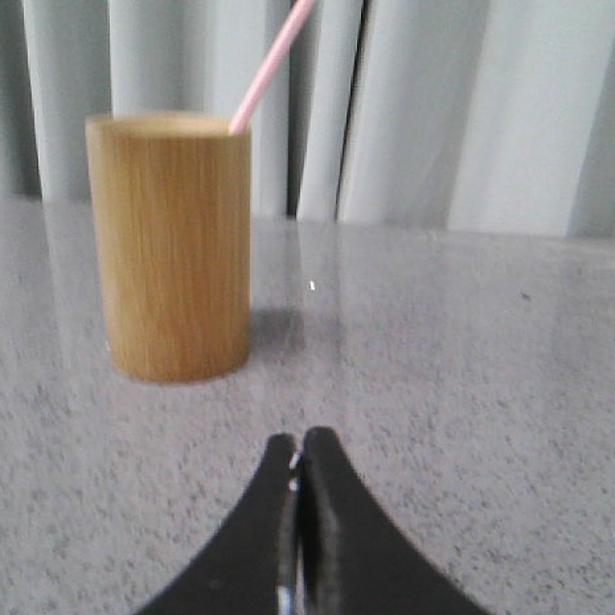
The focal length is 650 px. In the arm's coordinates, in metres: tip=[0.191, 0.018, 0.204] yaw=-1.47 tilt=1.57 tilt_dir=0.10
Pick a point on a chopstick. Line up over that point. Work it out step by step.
Chopstick: pixel (269, 65)
Spot straight below the gripper: below the picture
Offset right in the picture ~ -0.018 m
Offset up in the picture ~ 0.258 m
Picture right, in the arm's axes = (cos(yaw), sin(yaw)) = (cos(-1.47), sin(-1.47)) = (0.101, -0.995)
Picture up, in the arm's axes = (-sin(yaw), cos(yaw)) = (0.995, 0.101)
Move = offset right * picture right + offset up * picture up = -0.018 * (0.101, -0.995) + 0.258 * (0.995, 0.101) = (0.255, 0.044) m
Target = tip + move = (0.191, 0.018) + (0.255, 0.044) = (0.446, 0.062) m
Length of the move = sqrt(0.255**2 + 0.044**2) = 0.259 m
Lined up already (within 0.02 m)? 0.259 >= 0.02, so no
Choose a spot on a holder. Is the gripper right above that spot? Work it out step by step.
Holder: pixel (171, 263)
Spot straight below the gripper: below the picture
Offset right in the picture ~ -0.068 m
Offset up in the picture ~ 0.208 m
Picture right, in the arm's axes = (cos(yaw), sin(yaw)) = (cos(-1.47), sin(-1.47)) = (0.101, -0.995)
Picture up, in the arm's axes = (-sin(yaw), cos(yaw)) = (0.995, 0.101)
Move = offset right * picture right + offset up * picture up = -0.068 * (0.101, -0.995) + 0.208 * (0.995, 0.101) = (0.200, 0.089) m
Target = tip + move = (0.191, 0.018) + (0.200, 0.089) = (0.391, 0.107) m
Length of the move = sqrt(0.200**2 + 0.089**2) = 0.219 m
Lined up (within 0.02 m)? 0.219 >= 0.02, so no
